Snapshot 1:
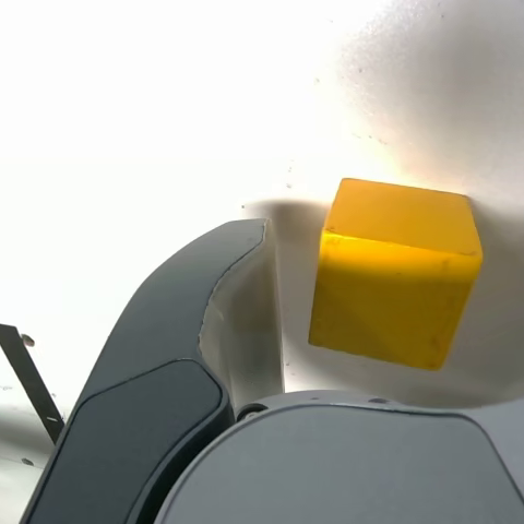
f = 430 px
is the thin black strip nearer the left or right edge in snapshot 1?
left
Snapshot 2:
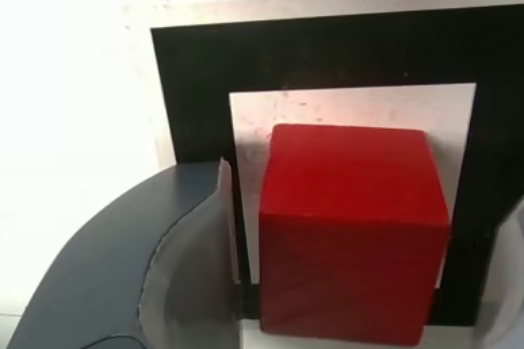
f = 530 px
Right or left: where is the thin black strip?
right
